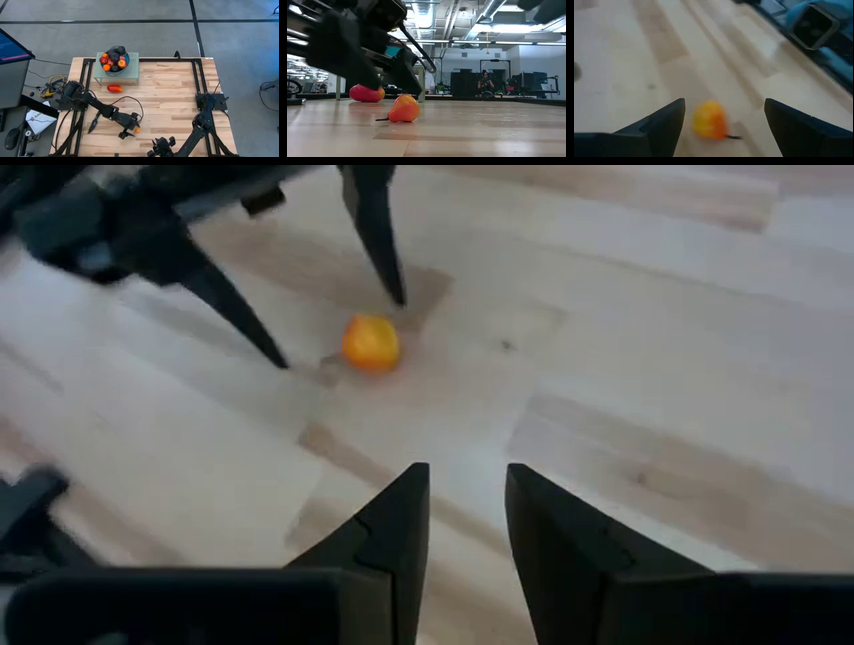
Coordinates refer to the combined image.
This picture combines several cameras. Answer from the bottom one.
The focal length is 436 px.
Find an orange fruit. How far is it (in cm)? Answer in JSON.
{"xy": [371, 344], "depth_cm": 22.1}
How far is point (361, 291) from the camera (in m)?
0.273
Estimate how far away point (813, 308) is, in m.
0.214
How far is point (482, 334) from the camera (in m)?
0.241
